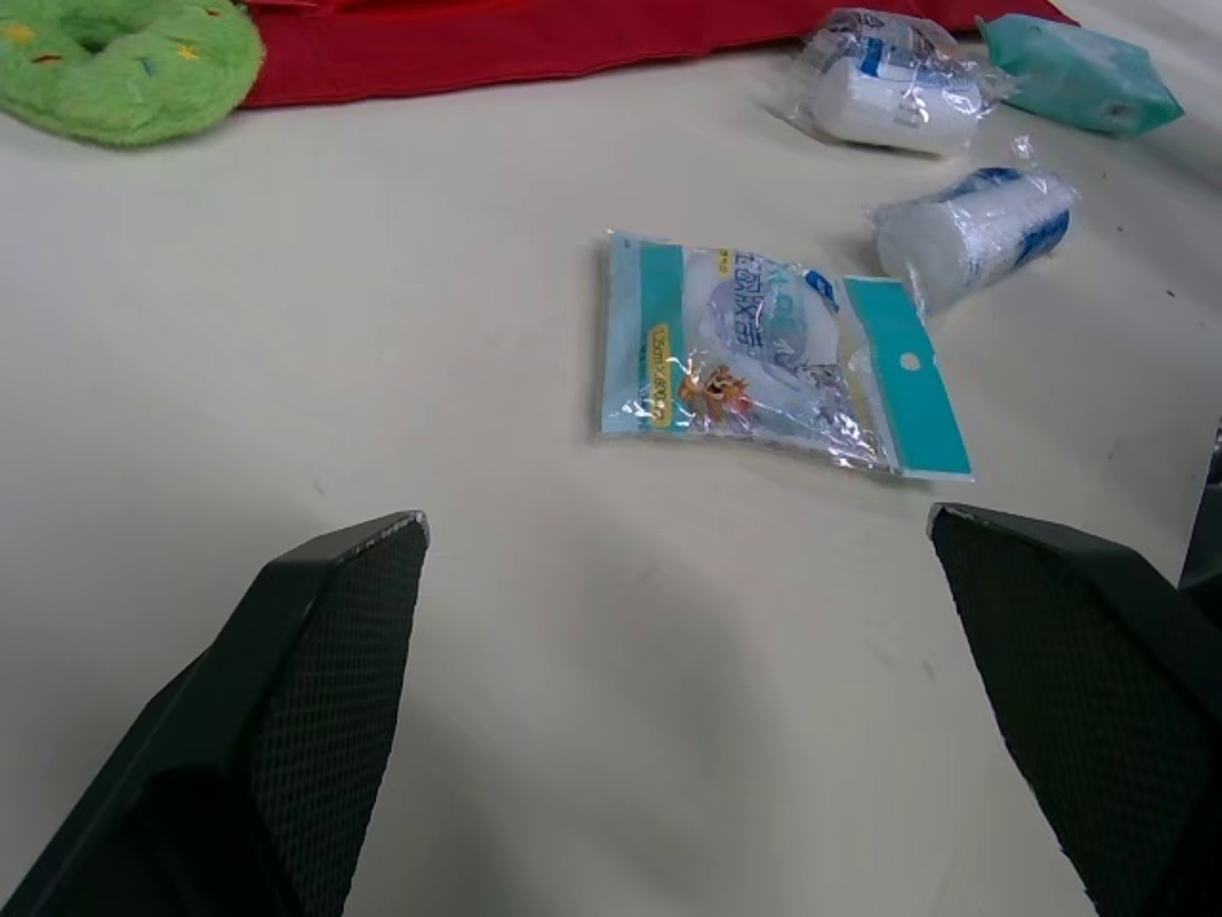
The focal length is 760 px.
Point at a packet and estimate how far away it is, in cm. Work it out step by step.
Position in the image: (739, 344)
Edges: (606, 332), (941, 378)
Span in the image = √((941 − 606)² + (378 − 332)²) = 338 px
Physical span ≈ 9.1 cm
Distance = focal length × physical span ÷ span in the image = 760 × 9.1 ÷ 338 = 20.5 cm
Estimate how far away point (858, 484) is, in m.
0.191
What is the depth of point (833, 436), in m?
0.189
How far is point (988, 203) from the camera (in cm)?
23.3
